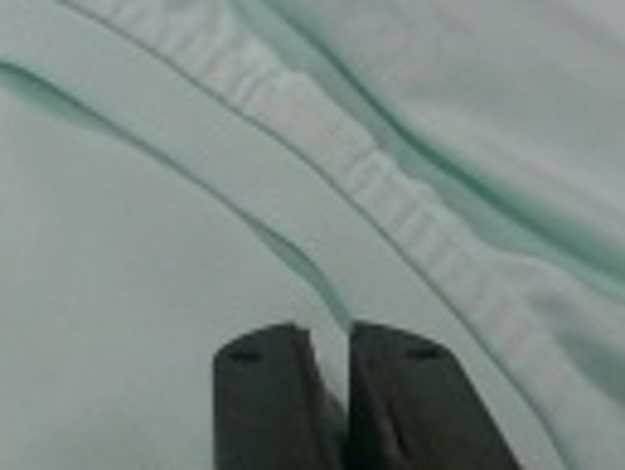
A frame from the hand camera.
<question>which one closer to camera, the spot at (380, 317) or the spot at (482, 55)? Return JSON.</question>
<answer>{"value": "spot at (380, 317)"}</answer>
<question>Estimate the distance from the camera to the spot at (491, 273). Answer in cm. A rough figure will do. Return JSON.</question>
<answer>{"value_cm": 12}</answer>
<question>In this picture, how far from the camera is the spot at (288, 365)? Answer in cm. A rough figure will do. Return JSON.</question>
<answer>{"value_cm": 10}</answer>
